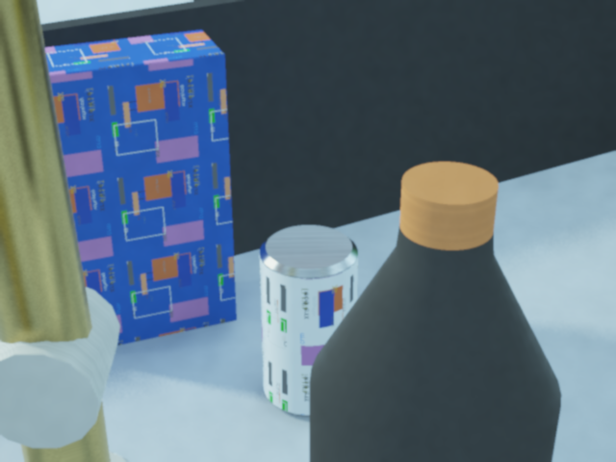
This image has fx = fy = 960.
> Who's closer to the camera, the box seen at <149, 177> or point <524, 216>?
The box seen at <149, 177>
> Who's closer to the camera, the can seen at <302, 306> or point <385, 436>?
Point <385, 436>
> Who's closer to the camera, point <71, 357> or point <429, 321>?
Point <429, 321>
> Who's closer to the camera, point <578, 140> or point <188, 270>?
Point <188, 270>
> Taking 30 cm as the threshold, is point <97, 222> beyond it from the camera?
Yes
